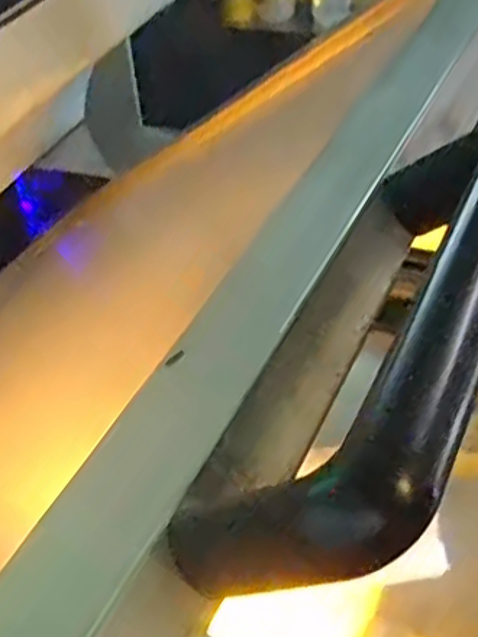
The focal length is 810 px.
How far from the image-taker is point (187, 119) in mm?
1786

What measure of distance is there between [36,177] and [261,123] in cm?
42.8

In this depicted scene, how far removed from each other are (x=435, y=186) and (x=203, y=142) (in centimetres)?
69.8

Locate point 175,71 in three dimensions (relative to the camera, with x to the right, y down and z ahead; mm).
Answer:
(-132, -507, 1728)

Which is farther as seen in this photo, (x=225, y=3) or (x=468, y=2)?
(x=225, y=3)

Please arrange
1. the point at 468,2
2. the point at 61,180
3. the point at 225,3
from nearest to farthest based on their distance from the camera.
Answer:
the point at 468,2
the point at 61,180
the point at 225,3

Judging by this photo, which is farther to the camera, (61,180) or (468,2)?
(61,180)

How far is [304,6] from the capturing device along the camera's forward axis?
4.894 feet

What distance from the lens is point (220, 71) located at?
1.69 meters

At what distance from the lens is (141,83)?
1.77 m

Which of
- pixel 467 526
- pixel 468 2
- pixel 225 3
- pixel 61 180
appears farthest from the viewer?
pixel 225 3

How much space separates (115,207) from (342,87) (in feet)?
1.24

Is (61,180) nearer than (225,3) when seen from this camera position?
Yes

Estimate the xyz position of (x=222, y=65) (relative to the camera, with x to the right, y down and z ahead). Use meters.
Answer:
(-0.035, -0.501, 1.677)

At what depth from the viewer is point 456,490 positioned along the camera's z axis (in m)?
1.02

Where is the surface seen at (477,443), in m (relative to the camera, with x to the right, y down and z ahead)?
(0.302, 0.160, 1.033)

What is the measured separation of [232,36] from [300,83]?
854 mm

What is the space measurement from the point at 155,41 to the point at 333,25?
39.9cm

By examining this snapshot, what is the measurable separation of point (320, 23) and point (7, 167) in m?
0.73

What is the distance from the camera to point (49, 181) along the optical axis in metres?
1.16

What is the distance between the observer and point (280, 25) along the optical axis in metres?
1.54

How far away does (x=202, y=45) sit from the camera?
65.62 inches

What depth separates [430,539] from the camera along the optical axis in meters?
0.91
